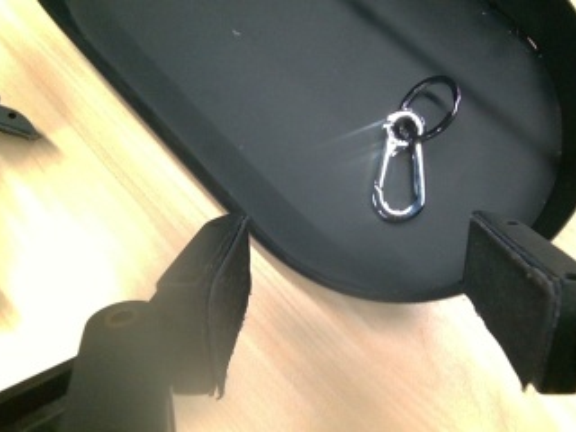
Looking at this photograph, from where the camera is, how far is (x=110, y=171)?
0.20 m

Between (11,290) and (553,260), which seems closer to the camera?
(553,260)

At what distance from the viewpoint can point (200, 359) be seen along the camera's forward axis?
7.3cm

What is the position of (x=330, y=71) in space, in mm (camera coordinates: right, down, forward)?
(20, -69, 184)

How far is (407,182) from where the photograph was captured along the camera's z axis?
0.17 m

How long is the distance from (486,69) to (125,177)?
178 mm

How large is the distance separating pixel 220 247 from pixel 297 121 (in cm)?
11.4

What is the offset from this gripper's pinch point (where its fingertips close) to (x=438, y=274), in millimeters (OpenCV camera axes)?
(46, 19, 53)

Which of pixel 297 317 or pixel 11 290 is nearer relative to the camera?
pixel 297 317

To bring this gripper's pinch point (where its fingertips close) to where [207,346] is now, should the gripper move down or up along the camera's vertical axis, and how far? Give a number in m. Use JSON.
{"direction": "down", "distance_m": 0.017}

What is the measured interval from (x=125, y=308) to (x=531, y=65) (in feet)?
0.62

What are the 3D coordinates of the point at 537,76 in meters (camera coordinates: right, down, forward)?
(0.112, -0.063, 0.166)

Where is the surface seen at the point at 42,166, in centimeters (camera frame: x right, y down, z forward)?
(-12.2, -2.5, 20.6)

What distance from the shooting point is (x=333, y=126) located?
0.593 ft

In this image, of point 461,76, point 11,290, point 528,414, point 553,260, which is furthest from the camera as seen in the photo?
point 11,290

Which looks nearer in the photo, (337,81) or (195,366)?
(195,366)

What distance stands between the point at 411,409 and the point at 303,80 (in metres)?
0.15

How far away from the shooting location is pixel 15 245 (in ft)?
0.67

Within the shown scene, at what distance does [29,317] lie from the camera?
0.20 meters

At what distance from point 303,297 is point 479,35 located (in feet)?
0.48

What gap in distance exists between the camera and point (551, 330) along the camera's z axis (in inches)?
2.59

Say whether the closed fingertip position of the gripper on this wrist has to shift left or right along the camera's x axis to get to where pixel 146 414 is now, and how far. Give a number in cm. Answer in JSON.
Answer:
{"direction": "left", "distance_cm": 3.7}

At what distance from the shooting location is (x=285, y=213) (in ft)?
0.59

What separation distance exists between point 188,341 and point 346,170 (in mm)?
122

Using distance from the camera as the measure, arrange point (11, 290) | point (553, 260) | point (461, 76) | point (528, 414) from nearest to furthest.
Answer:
point (553, 260)
point (528, 414)
point (461, 76)
point (11, 290)

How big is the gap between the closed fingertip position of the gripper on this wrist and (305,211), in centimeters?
6.8

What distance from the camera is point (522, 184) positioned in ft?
0.53
